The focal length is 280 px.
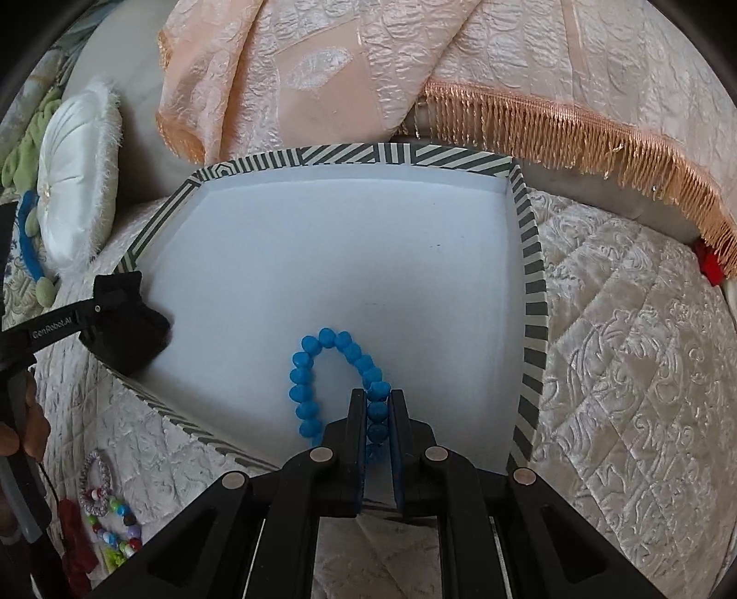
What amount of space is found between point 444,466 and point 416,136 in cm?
23.3

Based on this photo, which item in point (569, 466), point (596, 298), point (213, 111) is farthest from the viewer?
point (213, 111)

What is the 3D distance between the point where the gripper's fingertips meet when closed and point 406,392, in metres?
0.017

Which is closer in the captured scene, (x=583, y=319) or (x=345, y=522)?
(x=345, y=522)

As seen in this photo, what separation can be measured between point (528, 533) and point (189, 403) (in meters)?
0.176

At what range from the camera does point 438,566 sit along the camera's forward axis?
0.089 meters

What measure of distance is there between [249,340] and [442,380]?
11.1cm

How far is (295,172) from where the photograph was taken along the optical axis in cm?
23.3

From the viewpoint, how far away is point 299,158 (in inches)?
8.71

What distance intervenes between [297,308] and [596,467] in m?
0.190

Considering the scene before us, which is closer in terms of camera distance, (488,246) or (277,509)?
(277,509)

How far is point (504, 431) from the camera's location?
0.114 metres

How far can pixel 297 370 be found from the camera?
140 millimetres

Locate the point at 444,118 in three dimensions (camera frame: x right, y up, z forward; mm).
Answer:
(56, 161, 171)

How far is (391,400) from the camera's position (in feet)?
0.368

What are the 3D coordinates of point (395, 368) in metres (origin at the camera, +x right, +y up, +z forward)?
(0.012, -0.020, 0.138)

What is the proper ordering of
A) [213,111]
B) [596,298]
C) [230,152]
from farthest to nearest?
[230,152] → [213,111] → [596,298]

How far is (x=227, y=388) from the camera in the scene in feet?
0.476

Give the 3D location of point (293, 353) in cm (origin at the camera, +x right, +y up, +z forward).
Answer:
(-4.2, -1.5, 15.0)

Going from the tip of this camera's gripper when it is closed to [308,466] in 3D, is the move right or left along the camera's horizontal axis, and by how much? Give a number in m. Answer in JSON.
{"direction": "left", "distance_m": 0.018}

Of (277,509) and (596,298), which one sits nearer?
(277,509)

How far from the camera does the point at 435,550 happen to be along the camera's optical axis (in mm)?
94

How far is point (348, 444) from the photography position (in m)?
0.082

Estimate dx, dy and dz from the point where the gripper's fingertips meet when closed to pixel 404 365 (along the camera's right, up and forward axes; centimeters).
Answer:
(1.5, 1.8, 0.9)

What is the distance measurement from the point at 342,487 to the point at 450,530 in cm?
3.1

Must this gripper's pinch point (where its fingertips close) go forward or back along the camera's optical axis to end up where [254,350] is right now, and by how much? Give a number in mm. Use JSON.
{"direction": "forward", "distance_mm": 26}

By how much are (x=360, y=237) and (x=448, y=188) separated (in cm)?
8.6
